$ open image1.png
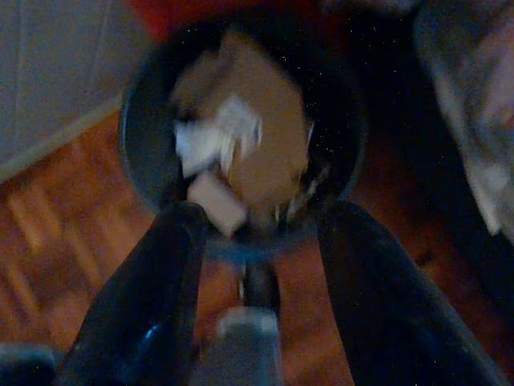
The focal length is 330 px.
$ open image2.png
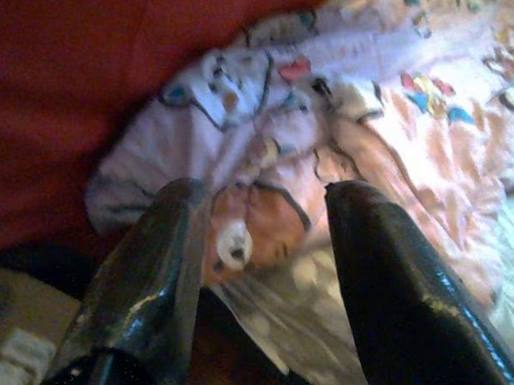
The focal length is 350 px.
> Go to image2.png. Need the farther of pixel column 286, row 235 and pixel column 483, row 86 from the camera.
pixel column 483, row 86
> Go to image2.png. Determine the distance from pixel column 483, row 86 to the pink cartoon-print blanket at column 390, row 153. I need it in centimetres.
46.2 centimeters
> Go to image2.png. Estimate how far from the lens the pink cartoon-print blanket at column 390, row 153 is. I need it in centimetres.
45.0 centimeters
